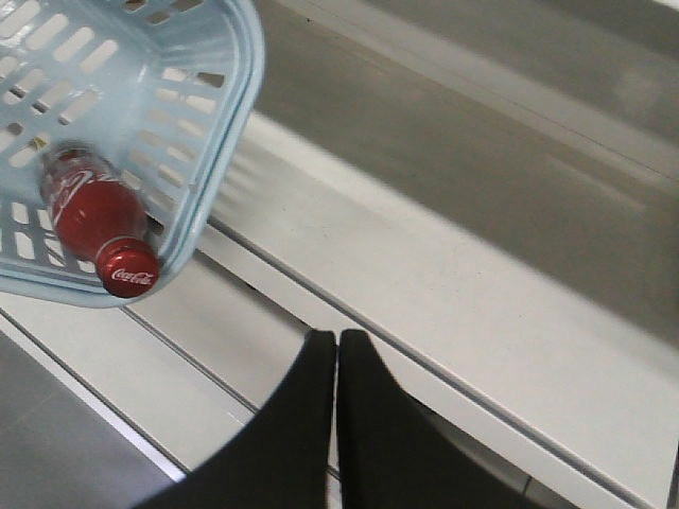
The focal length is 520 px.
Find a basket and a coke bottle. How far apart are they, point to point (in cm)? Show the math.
Basket: at (152, 82), depth ≈ 44.4 cm
Coke bottle: at (98, 214), depth ≈ 32.8 cm
Gap across the image ≈ 11.7 cm
Depth gap = 44.4 − 32.8 = 11.6 cm
Straight-line distance = √(gap across the image² + depth gap²) = √(11.7² + 11.6²) = 16.5 cm
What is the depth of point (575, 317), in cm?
43.8
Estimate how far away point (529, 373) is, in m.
0.38
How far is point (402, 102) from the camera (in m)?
0.60
